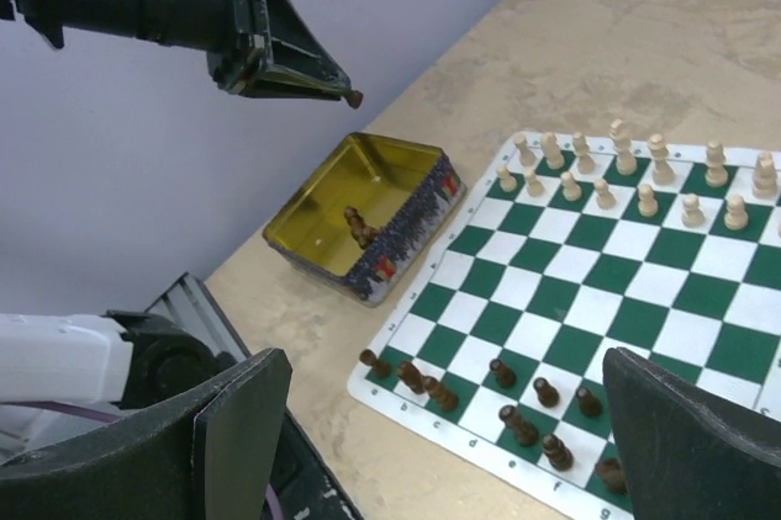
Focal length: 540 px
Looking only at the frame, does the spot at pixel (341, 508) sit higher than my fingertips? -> no
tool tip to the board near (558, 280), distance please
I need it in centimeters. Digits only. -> 32.5
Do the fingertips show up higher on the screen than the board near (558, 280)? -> no
